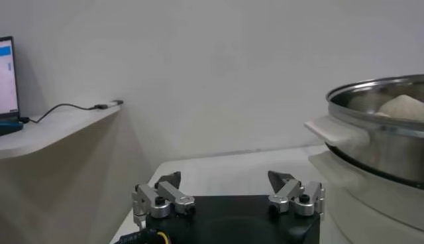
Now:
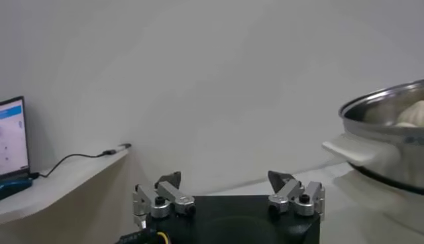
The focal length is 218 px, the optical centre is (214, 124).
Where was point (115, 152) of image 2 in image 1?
[107, 107]
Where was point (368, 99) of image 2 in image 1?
[355, 87]
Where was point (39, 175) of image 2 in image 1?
[29, 120]
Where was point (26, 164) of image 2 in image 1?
[15, 108]
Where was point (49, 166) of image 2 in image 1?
[39, 112]
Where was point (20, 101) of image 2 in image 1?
[9, 42]
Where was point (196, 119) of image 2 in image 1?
[190, 84]
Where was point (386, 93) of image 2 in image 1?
[373, 83]
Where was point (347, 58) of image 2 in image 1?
[348, 44]
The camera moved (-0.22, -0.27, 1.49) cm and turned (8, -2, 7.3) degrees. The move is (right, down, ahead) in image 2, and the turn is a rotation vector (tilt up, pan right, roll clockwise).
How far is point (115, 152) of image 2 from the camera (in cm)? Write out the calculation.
Same point in image 1: (107, 107)
Lens distortion: small
Corrected for the turn = (107, 107) rotated by (-8, 2, -7.3) degrees = (117, 151)
Parallax in x = 117 - 115 = 2 px, too small to triangulate
Depth by eye ~ 63.4 cm
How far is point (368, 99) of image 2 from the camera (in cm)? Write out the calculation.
Same point in image 1: (355, 87)
Lens distortion: small
Corrected for the turn = (355, 87) rotated by (-8, 2, -7.3) degrees = (359, 99)
Parallax in x = 359 - 368 = -9 px, too small to triangulate
Depth by eye ~ 39.0 cm
